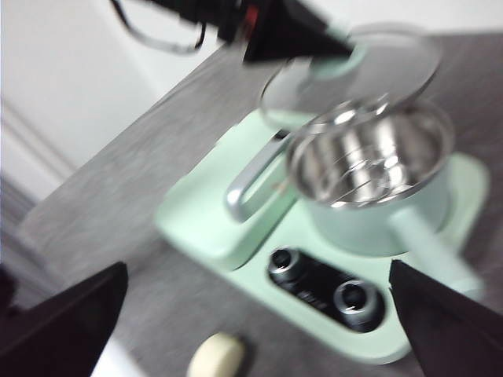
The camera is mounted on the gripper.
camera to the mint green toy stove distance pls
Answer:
Around 32.2 centimeters.
